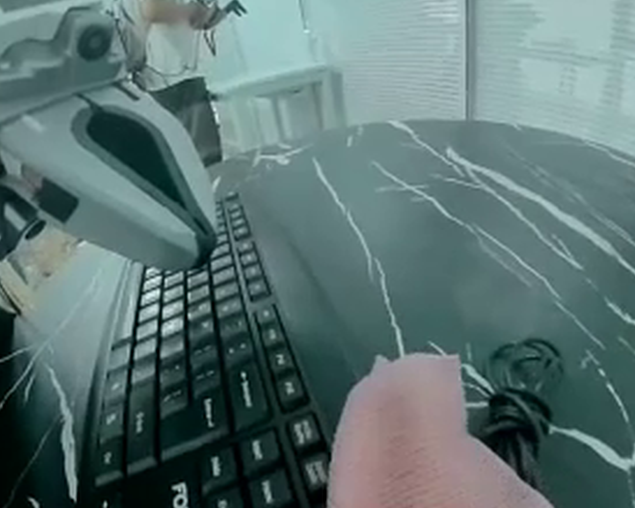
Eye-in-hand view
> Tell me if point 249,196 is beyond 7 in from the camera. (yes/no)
Yes
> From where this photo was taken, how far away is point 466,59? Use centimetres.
119.8 cm
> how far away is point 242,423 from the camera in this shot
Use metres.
0.136 m
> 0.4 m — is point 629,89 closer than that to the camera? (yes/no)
No
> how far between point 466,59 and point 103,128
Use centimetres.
137.9 cm
